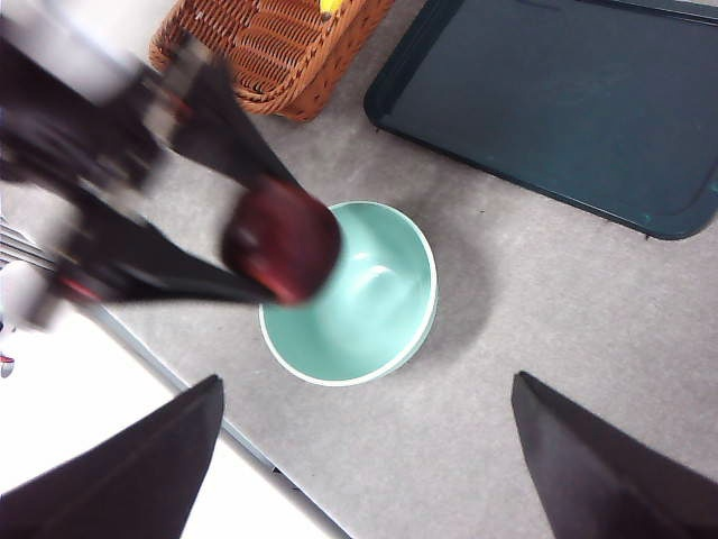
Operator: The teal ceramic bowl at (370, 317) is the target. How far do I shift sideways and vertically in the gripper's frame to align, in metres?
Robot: You'd move 0.002 metres right and 0.092 metres down.
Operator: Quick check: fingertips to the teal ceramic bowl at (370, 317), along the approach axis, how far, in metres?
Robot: Roughly 0.221 metres ahead of the tips.
